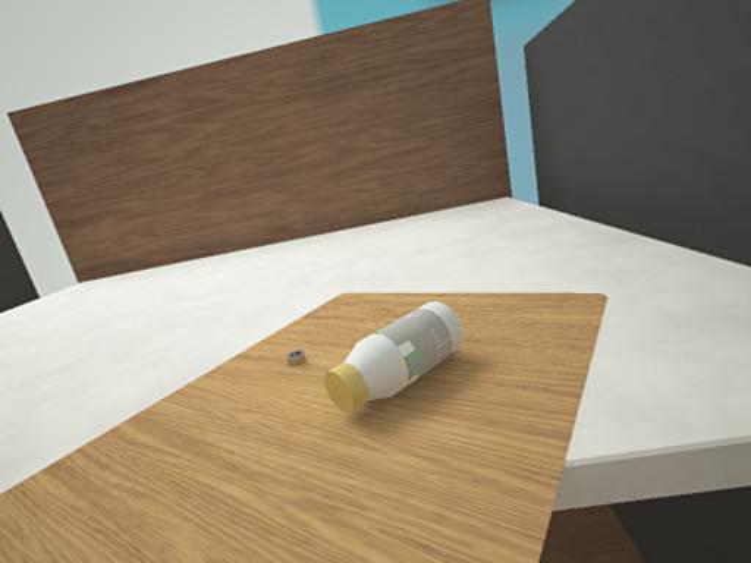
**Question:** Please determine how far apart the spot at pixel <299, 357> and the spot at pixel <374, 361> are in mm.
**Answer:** 122

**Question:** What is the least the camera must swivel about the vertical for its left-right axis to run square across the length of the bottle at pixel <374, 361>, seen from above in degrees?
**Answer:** 50

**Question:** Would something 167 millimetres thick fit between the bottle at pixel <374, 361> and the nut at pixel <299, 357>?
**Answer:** No.

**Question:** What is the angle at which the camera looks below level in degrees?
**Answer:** 15

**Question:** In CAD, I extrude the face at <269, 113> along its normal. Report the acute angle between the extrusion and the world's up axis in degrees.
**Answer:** 90

